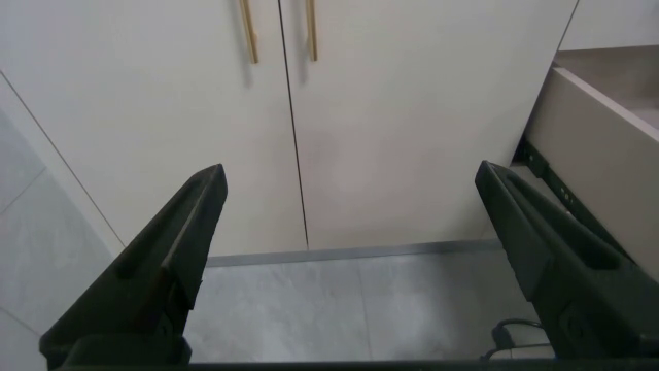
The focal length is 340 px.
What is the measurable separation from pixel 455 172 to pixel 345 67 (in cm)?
30.2

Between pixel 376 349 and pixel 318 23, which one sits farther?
pixel 376 349

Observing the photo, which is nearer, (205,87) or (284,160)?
(205,87)

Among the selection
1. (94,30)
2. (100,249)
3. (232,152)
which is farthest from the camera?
(100,249)

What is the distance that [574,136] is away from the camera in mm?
505

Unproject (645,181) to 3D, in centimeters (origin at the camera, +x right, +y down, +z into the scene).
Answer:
(38.9, -1.1, 40.1)

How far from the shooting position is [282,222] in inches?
26.59

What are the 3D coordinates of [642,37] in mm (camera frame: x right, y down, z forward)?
(464, -226, 482)

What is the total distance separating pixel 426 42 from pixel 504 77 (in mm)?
146

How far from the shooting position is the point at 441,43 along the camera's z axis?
46.5cm

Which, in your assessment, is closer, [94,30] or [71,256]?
[94,30]

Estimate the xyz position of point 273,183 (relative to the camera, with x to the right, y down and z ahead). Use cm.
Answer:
(-10.1, -1.2, 60.8)

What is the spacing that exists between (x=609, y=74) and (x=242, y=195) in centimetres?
72.0

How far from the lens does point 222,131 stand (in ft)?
1.728

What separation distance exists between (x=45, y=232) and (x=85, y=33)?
0.332 metres

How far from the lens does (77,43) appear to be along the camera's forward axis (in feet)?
1.388

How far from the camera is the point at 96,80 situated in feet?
1.499

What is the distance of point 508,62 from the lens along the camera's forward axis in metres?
0.492

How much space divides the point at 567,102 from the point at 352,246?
478 mm

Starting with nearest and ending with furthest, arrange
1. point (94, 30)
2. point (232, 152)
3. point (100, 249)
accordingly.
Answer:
point (94, 30) → point (232, 152) → point (100, 249)

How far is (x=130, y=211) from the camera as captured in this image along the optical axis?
622 mm

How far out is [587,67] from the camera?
0.587 meters

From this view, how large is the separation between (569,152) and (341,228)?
0.426m
